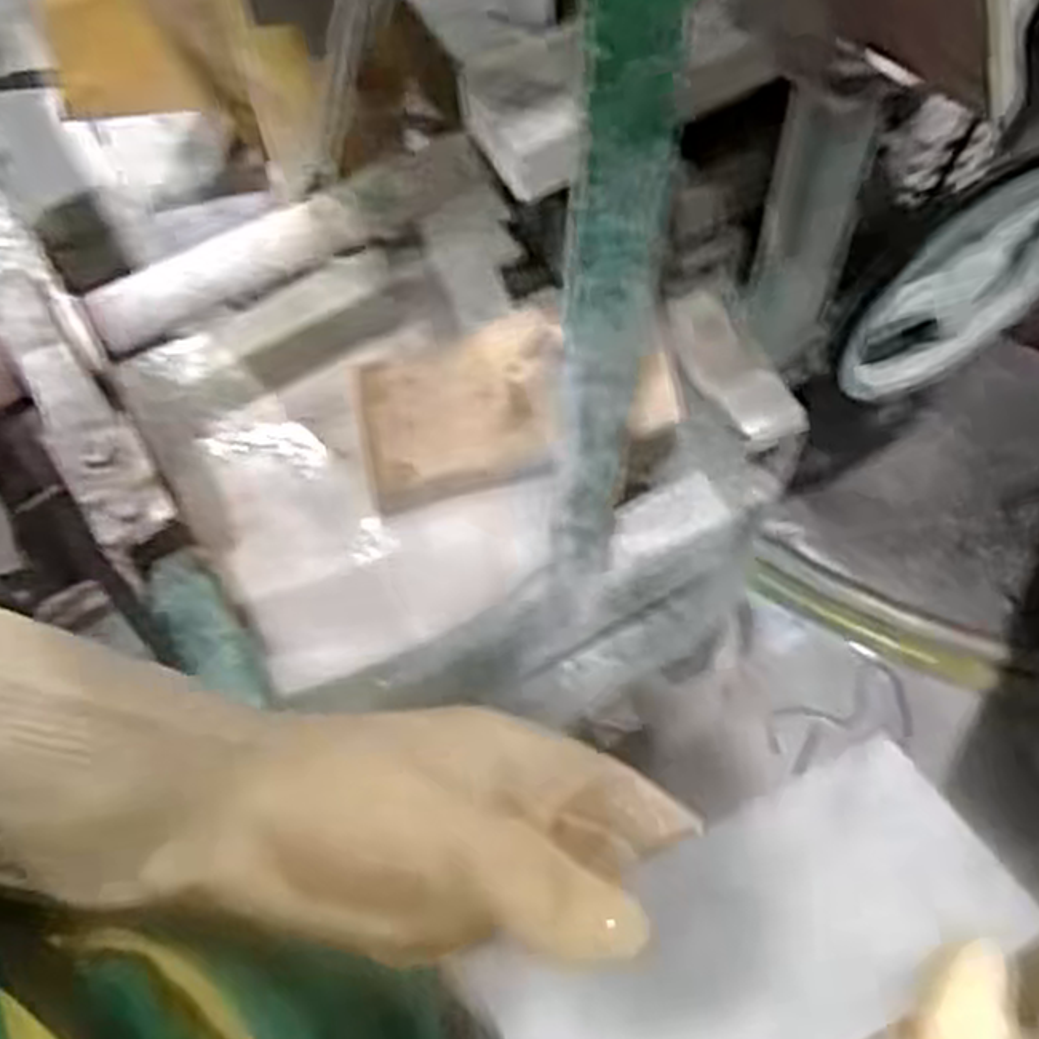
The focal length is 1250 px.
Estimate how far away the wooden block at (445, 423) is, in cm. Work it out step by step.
Edges: (360, 441), (557, 374)
Actual span ≈ 15.8 cm
Apparent span = √((557 - 360)² + (441 - 374)²) = 208 px
Distance = focal length × actual span / apparent span = 1250 × 15.8 / 208 = 95.0 cm
